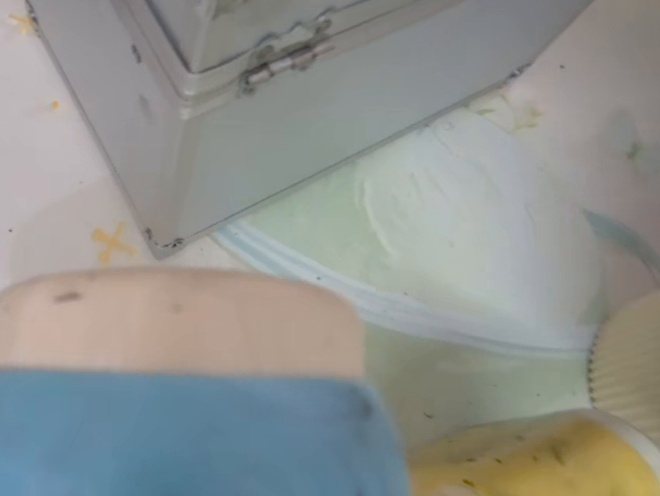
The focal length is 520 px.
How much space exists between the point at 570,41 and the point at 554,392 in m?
0.224

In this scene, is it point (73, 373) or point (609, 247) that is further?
point (609, 247)

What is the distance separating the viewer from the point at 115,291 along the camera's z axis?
54mm

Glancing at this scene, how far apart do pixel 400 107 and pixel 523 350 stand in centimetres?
13.5

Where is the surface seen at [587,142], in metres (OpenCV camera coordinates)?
(0.145, -0.057, 0.388)

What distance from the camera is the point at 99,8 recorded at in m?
0.183

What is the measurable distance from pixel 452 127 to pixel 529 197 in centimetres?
5.7

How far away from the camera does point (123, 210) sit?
0.854 ft

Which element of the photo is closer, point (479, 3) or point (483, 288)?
point (479, 3)

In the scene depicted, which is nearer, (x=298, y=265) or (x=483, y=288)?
(x=298, y=265)

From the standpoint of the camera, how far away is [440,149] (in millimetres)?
348

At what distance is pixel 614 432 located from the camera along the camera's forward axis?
8.29 inches

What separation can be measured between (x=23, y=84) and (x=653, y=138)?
0.383m

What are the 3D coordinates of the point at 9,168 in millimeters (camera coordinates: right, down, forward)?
(-165, -41, 245)

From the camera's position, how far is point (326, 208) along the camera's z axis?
304 mm

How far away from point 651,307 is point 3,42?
1.181 feet

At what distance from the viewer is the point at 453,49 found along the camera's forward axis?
0.875 feet

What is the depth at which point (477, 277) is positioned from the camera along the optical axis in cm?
32.1

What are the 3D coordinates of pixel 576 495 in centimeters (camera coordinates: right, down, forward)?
(7.4, 7.4, 19.1)

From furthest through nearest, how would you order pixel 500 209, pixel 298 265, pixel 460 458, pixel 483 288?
pixel 500 209 → pixel 483 288 → pixel 298 265 → pixel 460 458

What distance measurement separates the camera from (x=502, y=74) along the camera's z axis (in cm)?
35.7

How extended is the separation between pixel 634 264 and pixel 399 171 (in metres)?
0.141

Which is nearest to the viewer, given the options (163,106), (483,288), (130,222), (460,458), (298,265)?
(163,106)
